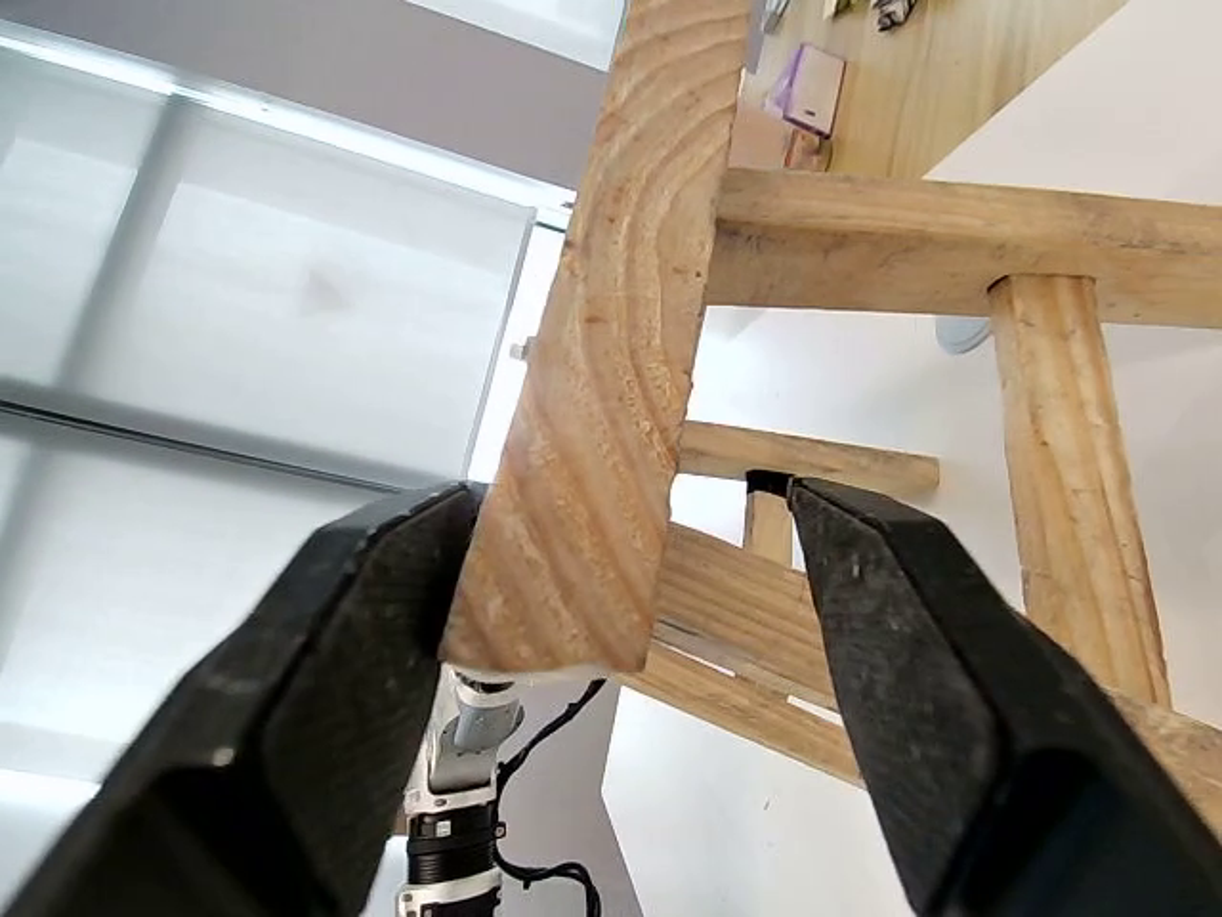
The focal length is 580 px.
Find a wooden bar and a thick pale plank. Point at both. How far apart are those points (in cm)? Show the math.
Wooden bar: pixel (808, 239), depth ≈ 12.4 cm
Thick pale plank: pixel (1089, 593), depth ≈ 11.8 cm
Offset across the image ≈ 9.3 cm
Depth offset = 12.4 - 11.8 = 0.6 cm
Distance = sqrt(offset across the image^2 + depth offset^2) = sqrt(9.3^2 + 0.6^2) = 9.3 cm
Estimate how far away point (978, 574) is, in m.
0.065
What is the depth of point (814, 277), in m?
0.132
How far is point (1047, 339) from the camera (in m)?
0.131
